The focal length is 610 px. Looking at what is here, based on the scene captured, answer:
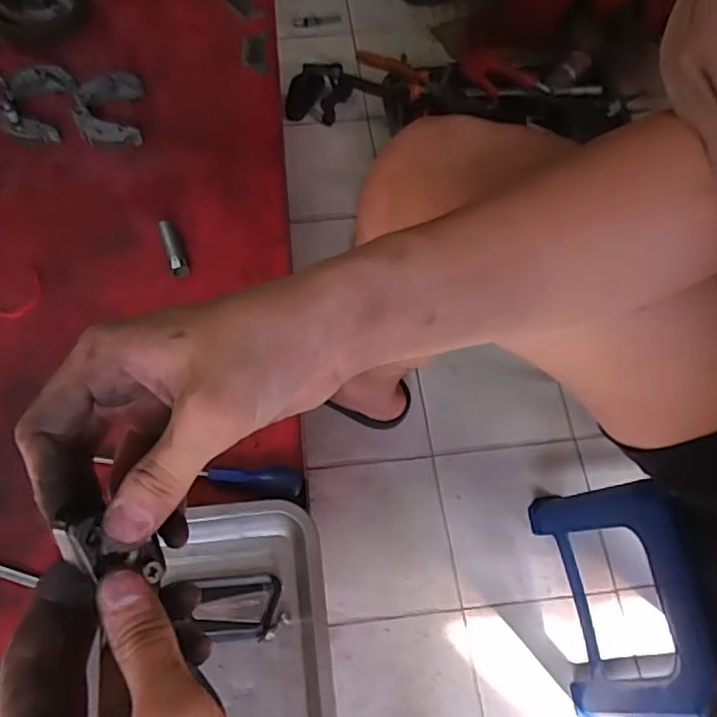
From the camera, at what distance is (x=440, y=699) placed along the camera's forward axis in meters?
0.702

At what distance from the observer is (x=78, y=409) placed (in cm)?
21.7

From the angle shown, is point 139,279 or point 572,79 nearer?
point 139,279

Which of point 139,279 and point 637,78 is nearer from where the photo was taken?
point 139,279

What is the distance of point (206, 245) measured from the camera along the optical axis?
713 millimetres

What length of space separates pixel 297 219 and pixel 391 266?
770 millimetres

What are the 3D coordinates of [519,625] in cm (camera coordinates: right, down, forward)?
(19.9, 33.5, 74.8)

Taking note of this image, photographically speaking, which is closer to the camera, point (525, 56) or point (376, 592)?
point (376, 592)

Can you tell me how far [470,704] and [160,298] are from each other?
0.597m

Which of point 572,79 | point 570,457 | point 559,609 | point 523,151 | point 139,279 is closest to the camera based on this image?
point 523,151

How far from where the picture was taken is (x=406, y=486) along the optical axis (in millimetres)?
816

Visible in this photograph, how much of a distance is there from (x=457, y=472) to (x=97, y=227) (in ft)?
1.825

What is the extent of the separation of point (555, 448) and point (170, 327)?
73.0 cm

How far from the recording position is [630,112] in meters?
1.060

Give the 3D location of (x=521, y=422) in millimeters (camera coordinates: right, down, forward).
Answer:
(226, 92, 859)

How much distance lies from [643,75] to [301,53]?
586mm

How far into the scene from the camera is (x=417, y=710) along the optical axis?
69.2cm

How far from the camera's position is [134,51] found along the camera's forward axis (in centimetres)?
83.6

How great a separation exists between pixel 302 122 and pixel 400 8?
33.5 cm

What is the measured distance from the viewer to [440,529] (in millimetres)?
792

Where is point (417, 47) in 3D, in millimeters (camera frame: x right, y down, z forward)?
(109, -598, 1237)

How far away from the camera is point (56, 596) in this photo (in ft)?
0.665

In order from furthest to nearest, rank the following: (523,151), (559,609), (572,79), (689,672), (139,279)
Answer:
1. (572,79)
2. (559,609)
3. (139,279)
4. (689,672)
5. (523,151)
